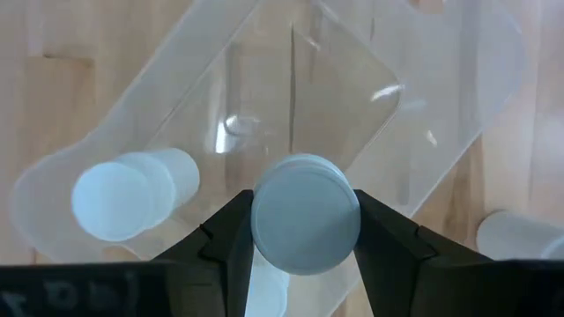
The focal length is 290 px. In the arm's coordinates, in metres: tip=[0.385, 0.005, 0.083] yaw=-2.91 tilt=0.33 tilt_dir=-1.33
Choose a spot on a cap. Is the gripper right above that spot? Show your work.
Cap: at (263, 237)
Going straight down, the gripper lands at: (308, 207)
Error right in the picture: about -0.016 m
Error up in the picture: about -0.006 m
Picture right, in the arm's axes = (cos(yaw), sin(yaw)) = (cos(-2.91), sin(-2.91)) = (-0.973, -0.230)
Picture up, in the arm's axes = (-sin(yaw), cos(yaw)) = (0.230, -0.973)
Move = error right * picture right + error up * picture up = -0.016 * (-0.973, -0.230) + (-0.006) * (0.230, -0.973) = (0.014, 0.010) m
New position = tip + move = (0.385, 0.005) + (0.014, 0.010) = (0.399, 0.015) m
Length of the move = sqrt(0.014^2 + 0.010^2) = 0.017 m
Lined up (within 0.02 m)? 0.017 < 0.02, so yes
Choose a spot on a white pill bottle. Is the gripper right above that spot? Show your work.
White pill bottle: at (307, 225)
Going straight down, the gripper lands at: (308, 207)
Error right in the picture: about -0.001 m
Error up in the picture: about -0.002 m
Picture right, in the arm's axes = (cos(yaw), sin(yaw)) = (cos(-2.91), sin(-2.91)) = (-0.973, -0.230)
Picture up, in the arm's axes = (-sin(yaw), cos(yaw)) = (0.230, -0.973)
Move = error right * picture right + error up * picture up = -0.001 * (-0.973, -0.230) + (-0.002) * (0.230, -0.973) = (0.001, 0.002) m
New position = tip + move = (0.385, 0.005) + (0.001, 0.002) = (0.386, 0.007) m
Length of the move = sqrt(0.001^2 + 0.002^2) = 0.002 m
Lined up (within 0.02 m)? 0.002 < 0.02, so yes
